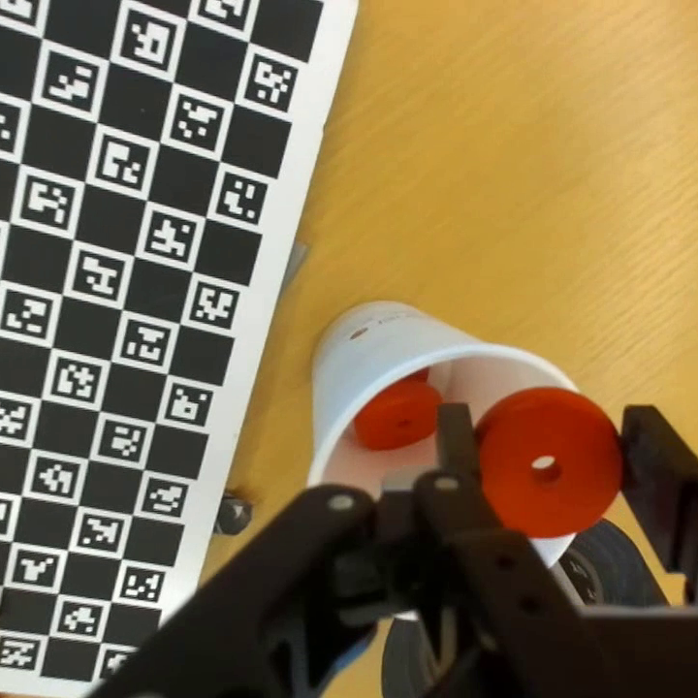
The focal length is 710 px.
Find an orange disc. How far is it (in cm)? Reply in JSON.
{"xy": [549, 439], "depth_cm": 16.3}
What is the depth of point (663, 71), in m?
0.297
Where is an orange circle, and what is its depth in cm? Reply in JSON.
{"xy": [394, 423], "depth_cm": 28.3}
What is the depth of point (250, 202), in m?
0.250
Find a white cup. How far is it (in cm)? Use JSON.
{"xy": [385, 340], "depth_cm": 22.5}
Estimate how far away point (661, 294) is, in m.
0.331
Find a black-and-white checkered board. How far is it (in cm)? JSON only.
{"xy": [57, 146], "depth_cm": 23.3}
